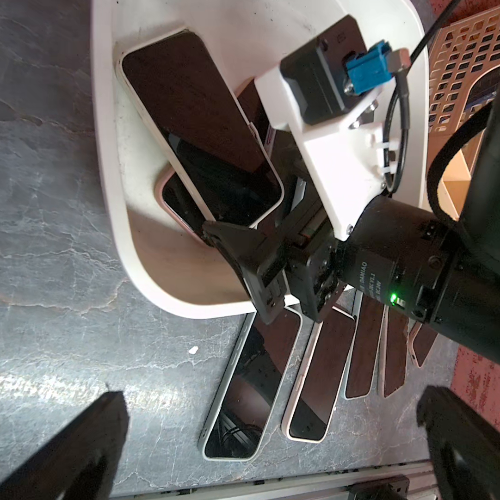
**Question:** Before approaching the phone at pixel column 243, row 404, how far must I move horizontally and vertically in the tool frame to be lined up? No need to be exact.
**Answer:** Go 1in to the left and 8in down.

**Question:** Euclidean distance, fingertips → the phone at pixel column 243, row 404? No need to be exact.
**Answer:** Distance is 10in.

